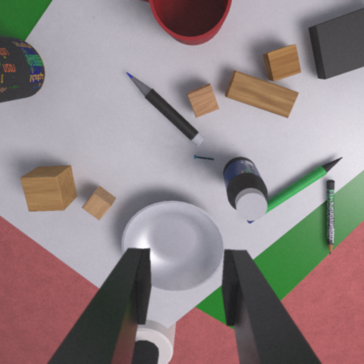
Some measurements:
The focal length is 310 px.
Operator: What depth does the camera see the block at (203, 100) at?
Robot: I'd say 34.6 cm.
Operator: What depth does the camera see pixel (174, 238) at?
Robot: I'd say 43.7 cm.
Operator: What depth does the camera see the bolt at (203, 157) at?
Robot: I'd say 39.4 cm.
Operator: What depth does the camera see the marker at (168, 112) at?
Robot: I'd say 36.6 cm.
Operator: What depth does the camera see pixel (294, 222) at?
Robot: I'd say 42.2 cm.
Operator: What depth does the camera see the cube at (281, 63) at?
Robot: I'd say 32.6 cm.
